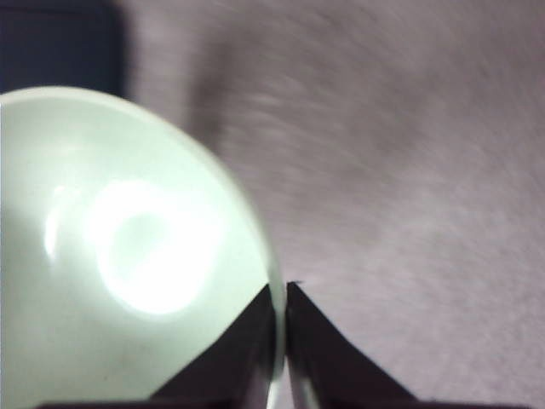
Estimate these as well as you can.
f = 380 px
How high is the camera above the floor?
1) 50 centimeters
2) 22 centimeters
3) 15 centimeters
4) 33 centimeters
2) 22 centimeters
